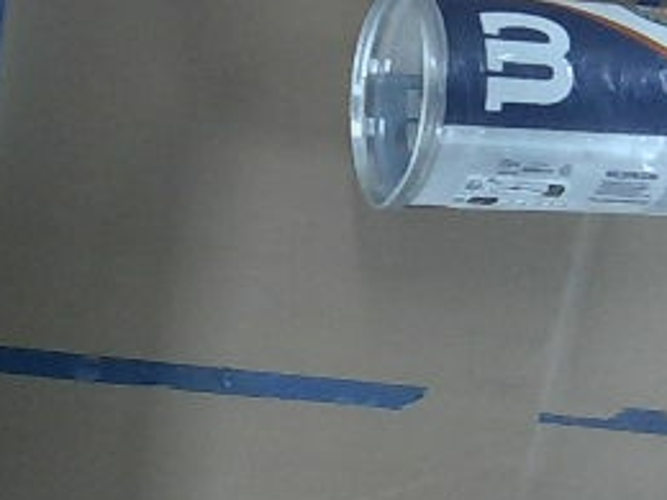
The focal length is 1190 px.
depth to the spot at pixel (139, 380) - 44.3 cm
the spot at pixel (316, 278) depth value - 45.4 cm
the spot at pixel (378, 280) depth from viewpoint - 46.1 cm
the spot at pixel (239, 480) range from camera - 46.3 cm
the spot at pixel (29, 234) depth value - 42.0 cm
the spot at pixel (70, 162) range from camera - 41.9 cm
